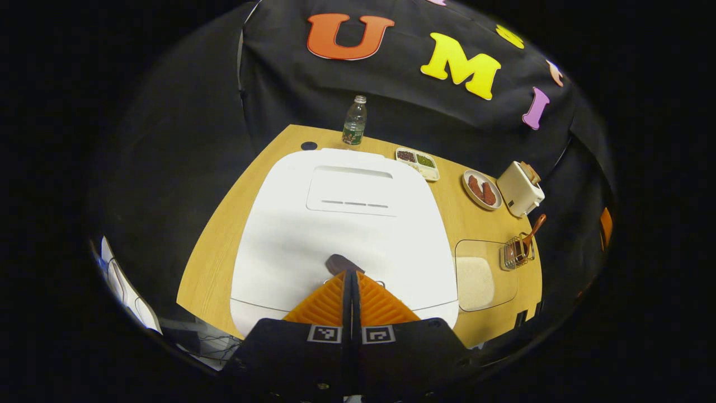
- the dark oval button at (344, 264) distance to camera: 6 in
- estimated depth of the surface at (216, 130): 19 in
- the small divided dish at (418, 162) depth (from camera): 22 in
- proximity winner the light wooden desk at (221, 235) vs the surface at (322, 239): the surface at (322, 239)
- the dark oval button at (344, 264) to the light wooden desk at (221, 235) dist: 12 in
- the surface at (301, 127) distance from lens: 23 in
